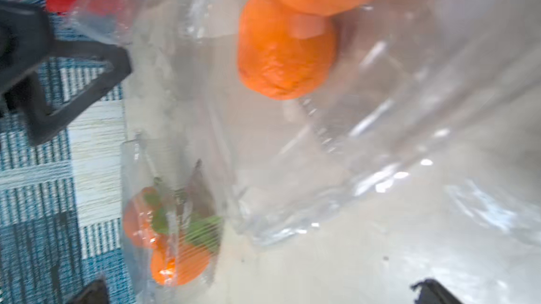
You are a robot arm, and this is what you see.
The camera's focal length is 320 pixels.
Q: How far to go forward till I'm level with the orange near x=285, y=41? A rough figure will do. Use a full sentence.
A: The remaining forward travel before the fingers are even with the orange near x=285, y=41 is 9 cm.
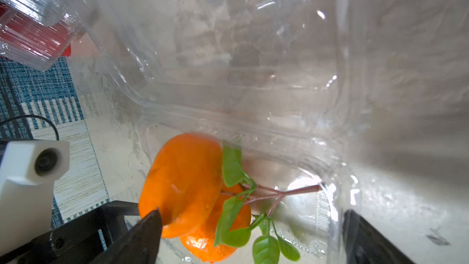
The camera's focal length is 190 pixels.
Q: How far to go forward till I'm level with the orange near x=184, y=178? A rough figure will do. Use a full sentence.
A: The remaining forward travel before the fingers are even with the orange near x=184, y=178 is 2 cm.
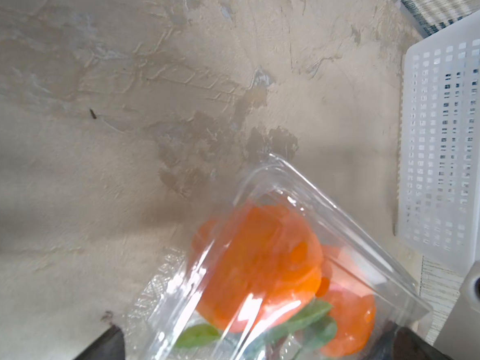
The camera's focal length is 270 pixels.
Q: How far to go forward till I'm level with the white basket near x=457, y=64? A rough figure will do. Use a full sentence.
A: The remaining forward travel before the fingers are even with the white basket near x=457, y=64 is 30 cm.
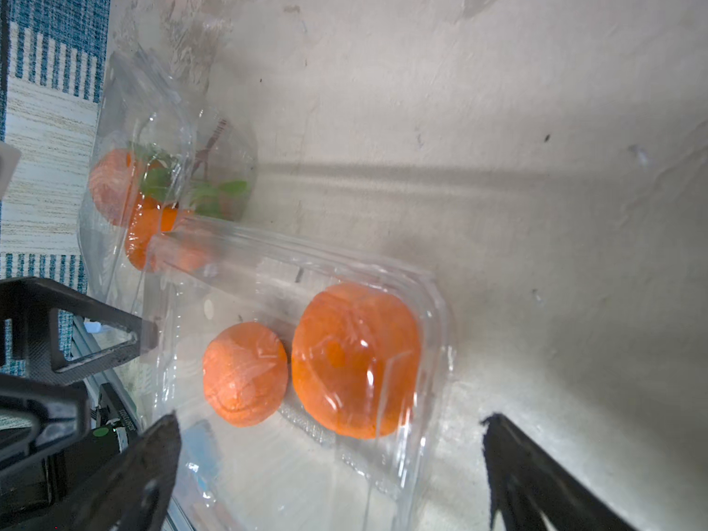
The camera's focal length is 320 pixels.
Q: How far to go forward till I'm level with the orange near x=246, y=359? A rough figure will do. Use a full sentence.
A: The remaining forward travel before the fingers are even with the orange near x=246, y=359 is 8 cm.
